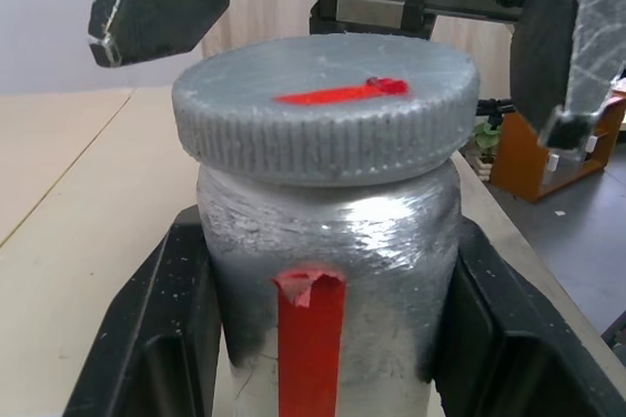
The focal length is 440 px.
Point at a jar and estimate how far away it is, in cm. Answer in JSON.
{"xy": [333, 183], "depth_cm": 5.5}
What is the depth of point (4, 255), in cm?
31.5
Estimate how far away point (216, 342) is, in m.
0.078
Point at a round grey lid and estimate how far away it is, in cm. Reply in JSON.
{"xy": [234, 123], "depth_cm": 5.6}
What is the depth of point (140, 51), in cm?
7.1
